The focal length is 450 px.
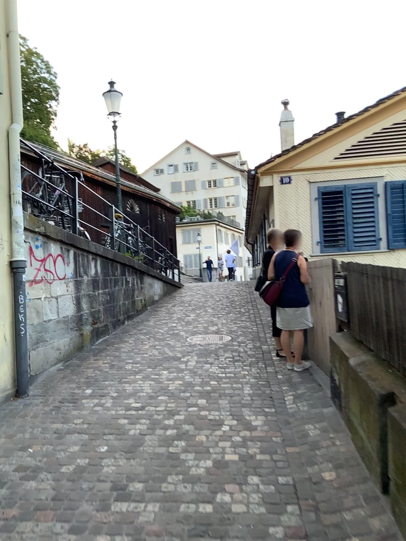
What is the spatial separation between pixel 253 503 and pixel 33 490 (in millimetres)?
1309

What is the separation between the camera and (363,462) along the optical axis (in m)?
2.77

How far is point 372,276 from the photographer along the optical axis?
288 centimetres

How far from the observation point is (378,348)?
2879 millimetres

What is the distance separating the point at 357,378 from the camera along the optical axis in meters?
2.83

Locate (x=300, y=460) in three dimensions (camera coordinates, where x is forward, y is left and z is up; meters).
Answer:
(2.94, -0.64, -1.29)

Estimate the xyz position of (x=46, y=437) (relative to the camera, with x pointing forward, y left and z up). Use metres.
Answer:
(3.44, 1.19, -1.32)

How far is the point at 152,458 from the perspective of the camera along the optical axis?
306 cm

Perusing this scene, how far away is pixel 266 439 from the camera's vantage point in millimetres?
3301

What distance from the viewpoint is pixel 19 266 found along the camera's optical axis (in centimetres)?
454

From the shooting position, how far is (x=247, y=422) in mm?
3627

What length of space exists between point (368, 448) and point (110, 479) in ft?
5.19

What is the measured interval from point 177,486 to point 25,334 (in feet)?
8.70

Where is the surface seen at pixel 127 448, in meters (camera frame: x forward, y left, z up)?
(3.23, 0.54, -1.32)

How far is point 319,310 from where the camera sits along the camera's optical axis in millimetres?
4516
